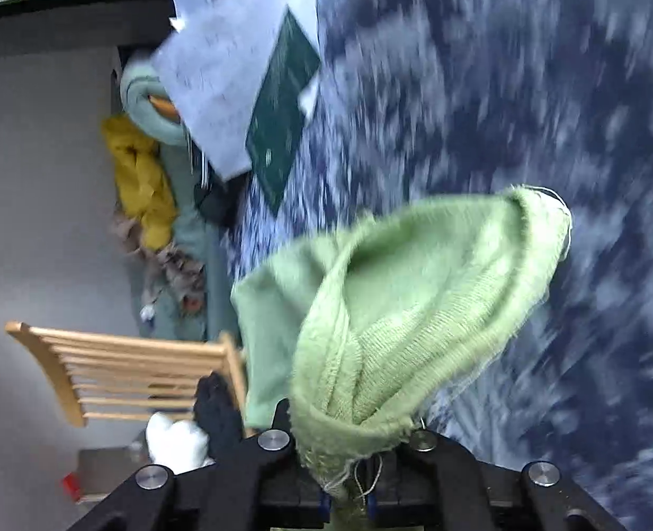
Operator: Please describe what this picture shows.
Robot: A black gripper holds a piece of light green fabric over a mottled dark blue surface, with a slatted wooden chair and a pile of assorted fabrics off to the side.
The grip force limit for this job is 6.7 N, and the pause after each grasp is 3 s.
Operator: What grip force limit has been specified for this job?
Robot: The specified grip force limit is 6.7 N.
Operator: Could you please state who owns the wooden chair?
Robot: The photo does not show who owns the chair, so I cannot tell.
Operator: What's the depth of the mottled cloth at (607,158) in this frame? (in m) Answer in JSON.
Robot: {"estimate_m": 0.101}
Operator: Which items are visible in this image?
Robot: Visible items include a green cloth, a black gripper, a mottled blue fabric, a slatted wooden chair, a pale sheet, a flat dark green piece and a pile of fabrics including a yellow one.
